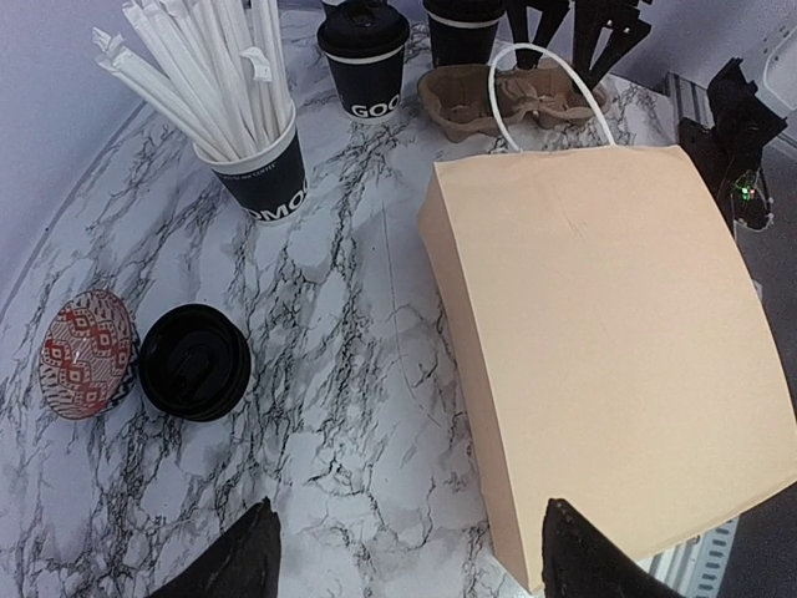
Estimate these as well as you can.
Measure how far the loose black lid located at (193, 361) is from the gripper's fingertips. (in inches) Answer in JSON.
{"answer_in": 10.8}
